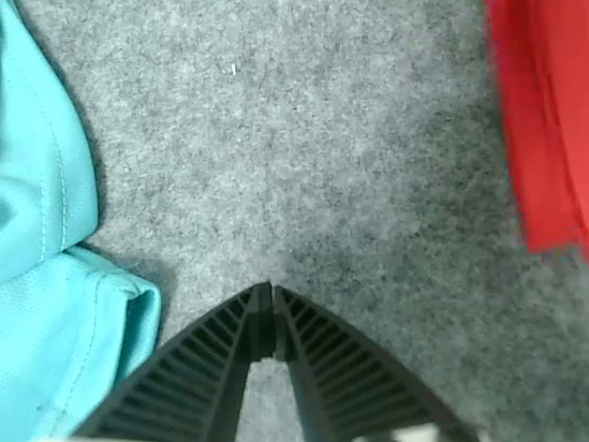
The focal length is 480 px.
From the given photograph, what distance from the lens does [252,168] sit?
15.4 cm

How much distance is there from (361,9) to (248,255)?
8.7cm

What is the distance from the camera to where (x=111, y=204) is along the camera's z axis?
6.31 inches

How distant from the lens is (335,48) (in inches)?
6.10

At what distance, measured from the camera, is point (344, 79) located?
0.15m

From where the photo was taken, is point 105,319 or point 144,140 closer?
point 105,319

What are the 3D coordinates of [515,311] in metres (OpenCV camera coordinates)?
(0.062, 0.025, 0.135)

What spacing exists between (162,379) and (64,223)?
0.267ft

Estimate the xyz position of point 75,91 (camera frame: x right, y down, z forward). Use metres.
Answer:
(-0.075, -0.045, 0.168)

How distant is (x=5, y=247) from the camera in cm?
14.4

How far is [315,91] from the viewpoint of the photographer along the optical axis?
0.15 meters

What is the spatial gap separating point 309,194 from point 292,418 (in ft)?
0.22

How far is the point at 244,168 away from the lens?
15.4 cm

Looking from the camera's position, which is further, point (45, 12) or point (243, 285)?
point (45, 12)

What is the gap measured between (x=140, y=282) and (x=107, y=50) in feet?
0.27

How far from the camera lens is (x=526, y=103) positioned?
0.14 meters
